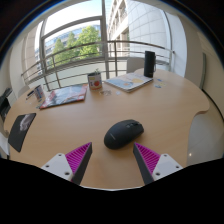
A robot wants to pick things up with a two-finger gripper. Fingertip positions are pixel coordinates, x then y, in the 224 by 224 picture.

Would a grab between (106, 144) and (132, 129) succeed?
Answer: No

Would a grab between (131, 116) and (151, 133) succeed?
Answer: No

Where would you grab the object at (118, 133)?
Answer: [[108, 127], [125, 152]]

